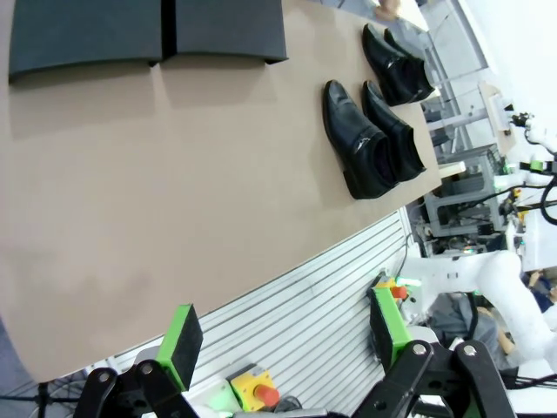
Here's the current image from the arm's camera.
| the black leather shoe at pixel x=362, y=147 est. width | 102 mm |
